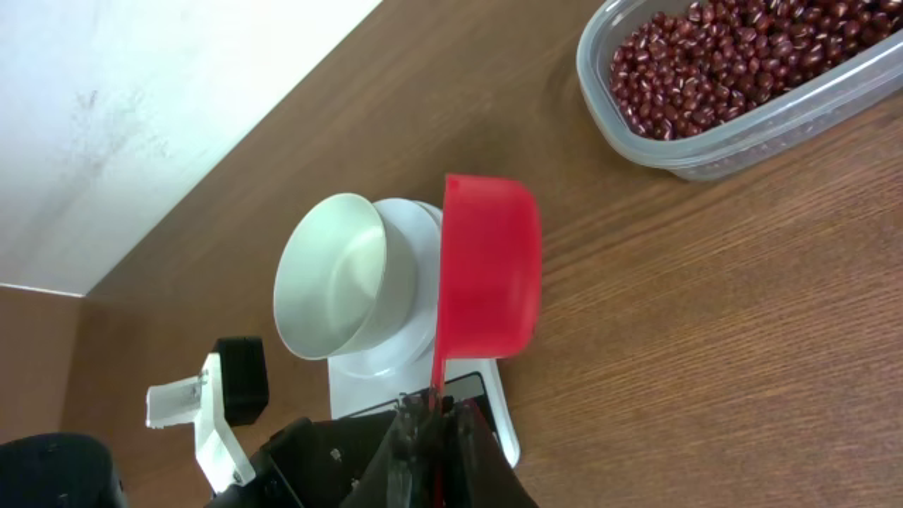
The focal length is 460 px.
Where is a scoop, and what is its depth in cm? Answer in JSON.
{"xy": [490, 263], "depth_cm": 9.8}
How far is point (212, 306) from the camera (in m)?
0.591
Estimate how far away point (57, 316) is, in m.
0.897
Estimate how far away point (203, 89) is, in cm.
60.1
